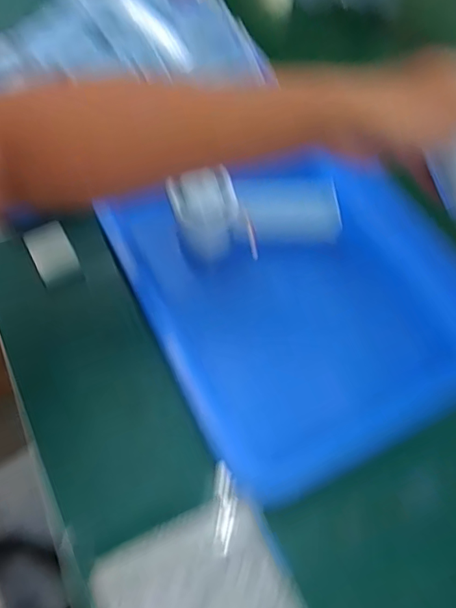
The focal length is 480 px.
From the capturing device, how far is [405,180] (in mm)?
414

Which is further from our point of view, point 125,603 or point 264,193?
point 264,193

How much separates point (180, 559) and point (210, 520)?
0.108ft

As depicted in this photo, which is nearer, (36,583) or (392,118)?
(392,118)

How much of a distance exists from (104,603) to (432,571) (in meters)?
0.24

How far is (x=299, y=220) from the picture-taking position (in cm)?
45.5

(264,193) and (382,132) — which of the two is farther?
(264,193)

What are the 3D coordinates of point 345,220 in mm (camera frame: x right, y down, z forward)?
(109, -78, 446)

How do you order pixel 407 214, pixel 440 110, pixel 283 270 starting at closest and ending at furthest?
pixel 440 110
pixel 407 214
pixel 283 270

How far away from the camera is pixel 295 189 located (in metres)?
0.44

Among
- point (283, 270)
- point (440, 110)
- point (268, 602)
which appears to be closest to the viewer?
point (440, 110)

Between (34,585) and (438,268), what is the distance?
1.546ft

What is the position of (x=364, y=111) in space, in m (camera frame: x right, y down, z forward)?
(0.084, -0.120, 0.297)

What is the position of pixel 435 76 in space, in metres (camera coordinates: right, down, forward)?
(0.126, -0.138, 0.290)

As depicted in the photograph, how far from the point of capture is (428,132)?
1.013 feet

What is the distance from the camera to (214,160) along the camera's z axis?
1.103ft

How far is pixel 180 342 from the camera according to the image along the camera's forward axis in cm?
49.7

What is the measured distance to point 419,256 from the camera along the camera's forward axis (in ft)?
1.43

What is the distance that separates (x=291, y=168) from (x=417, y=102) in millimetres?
150

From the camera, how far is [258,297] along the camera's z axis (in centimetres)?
48.6

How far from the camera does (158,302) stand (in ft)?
1.58

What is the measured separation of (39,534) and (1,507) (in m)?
0.05

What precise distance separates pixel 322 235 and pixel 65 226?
0.25 m
